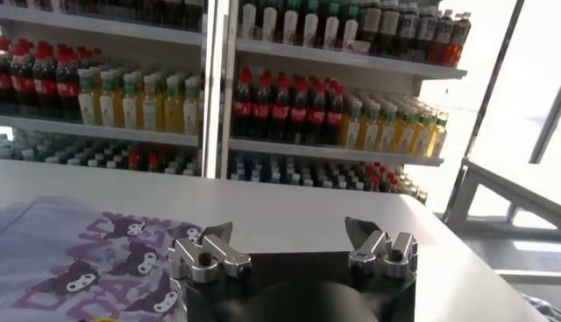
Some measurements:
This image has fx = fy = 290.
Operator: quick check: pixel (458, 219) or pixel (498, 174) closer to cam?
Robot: Pixel (498, 174)
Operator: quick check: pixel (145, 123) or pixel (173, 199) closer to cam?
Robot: Pixel (173, 199)
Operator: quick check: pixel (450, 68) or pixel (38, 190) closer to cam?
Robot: Pixel (38, 190)
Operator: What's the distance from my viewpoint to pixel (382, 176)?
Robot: 126.1 cm
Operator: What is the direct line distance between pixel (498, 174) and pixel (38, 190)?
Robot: 114.0 cm
